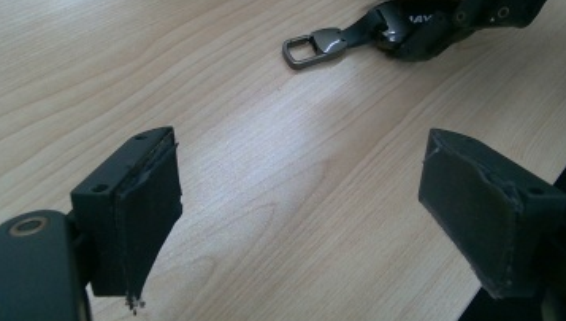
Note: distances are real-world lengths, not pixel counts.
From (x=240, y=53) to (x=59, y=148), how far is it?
0.378ft

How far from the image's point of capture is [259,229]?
17.0 centimetres

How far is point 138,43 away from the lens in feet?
0.680

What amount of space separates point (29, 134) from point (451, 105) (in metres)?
0.246

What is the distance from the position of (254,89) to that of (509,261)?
0.160 metres

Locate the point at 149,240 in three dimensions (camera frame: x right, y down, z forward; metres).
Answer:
(-0.034, 0.020, 0.087)

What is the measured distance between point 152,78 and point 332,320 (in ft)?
0.527

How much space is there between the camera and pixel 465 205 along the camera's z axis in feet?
0.286

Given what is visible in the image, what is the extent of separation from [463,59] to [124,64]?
22.7 centimetres

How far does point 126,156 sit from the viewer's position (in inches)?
3.34

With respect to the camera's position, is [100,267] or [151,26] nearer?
[100,267]

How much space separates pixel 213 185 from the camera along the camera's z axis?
176mm

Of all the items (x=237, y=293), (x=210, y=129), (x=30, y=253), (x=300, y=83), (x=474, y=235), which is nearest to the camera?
(x=30, y=253)

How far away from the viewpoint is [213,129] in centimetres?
19.0

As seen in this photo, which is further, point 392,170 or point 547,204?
point 392,170

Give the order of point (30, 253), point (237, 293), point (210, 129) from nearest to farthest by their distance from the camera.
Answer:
point (30, 253) < point (237, 293) < point (210, 129)

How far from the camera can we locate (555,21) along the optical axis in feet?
0.909

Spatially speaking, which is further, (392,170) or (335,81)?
(335,81)

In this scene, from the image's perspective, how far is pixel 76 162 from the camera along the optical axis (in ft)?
0.561

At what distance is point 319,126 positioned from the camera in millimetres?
201

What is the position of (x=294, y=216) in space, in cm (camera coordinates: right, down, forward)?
(0.6, 2.9, 17.6)

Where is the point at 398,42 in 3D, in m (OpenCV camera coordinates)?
(0.075, -0.076, 0.220)

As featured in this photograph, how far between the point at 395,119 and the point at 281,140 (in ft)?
0.241
